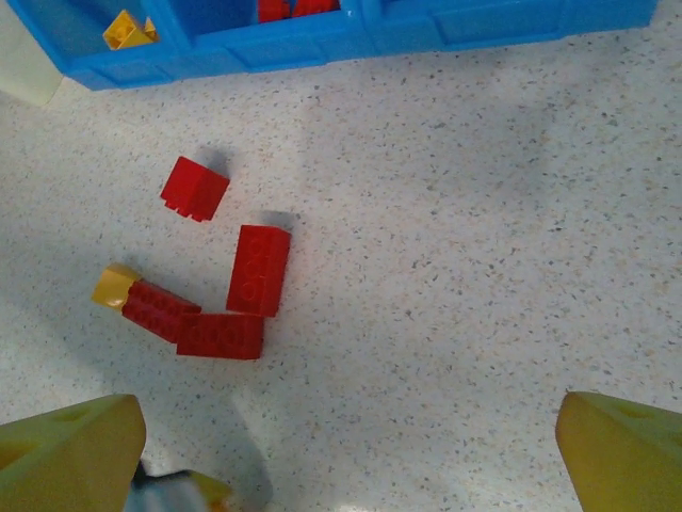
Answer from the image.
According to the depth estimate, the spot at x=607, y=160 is 23.9 cm from the camera.
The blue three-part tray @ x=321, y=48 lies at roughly 28.5 cm from the camera.
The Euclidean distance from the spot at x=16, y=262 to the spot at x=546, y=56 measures 54.2 cm.
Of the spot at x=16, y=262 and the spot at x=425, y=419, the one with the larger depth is the spot at x=16, y=262.
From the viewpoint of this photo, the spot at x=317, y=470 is 27.7 cm away.
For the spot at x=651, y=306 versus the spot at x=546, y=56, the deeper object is the spot at x=546, y=56.
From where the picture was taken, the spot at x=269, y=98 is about 34.9 cm away.
